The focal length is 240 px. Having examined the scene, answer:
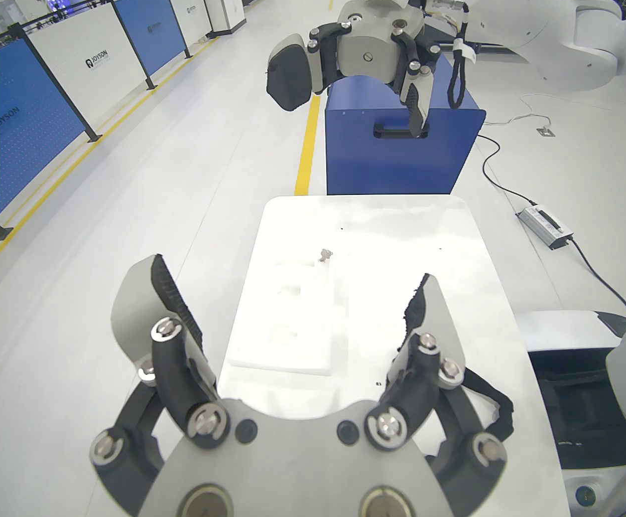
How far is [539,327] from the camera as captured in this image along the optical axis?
28.88 inches

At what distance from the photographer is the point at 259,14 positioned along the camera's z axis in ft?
17.278

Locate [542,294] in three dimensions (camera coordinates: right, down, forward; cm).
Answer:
(110.6, 17.4, 113.6)

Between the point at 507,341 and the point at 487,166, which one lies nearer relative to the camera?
the point at 507,341

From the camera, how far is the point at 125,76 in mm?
2860

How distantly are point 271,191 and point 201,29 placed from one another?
5193 mm

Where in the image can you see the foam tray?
(288, 316)

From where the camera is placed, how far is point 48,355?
1079 millimetres

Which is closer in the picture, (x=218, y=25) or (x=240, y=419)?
(x=240, y=419)

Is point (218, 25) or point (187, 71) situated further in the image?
point (218, 25)

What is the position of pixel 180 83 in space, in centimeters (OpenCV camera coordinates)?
(-195.4, -260.2, 333.4)

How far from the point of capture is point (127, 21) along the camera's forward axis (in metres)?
2.712

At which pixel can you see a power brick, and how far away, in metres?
[545,227], 1.288 metres

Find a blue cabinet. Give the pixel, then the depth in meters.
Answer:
[393,150], 0.695 meters

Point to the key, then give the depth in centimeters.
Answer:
(323, 255), 57.2 centimeters

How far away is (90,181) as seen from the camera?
2017 millimetres

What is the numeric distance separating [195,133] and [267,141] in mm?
851

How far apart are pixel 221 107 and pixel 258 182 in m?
1.560

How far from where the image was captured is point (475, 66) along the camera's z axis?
9.282 ft

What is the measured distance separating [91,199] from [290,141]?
1772 mm

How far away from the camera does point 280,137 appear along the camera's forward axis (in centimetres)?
213.5
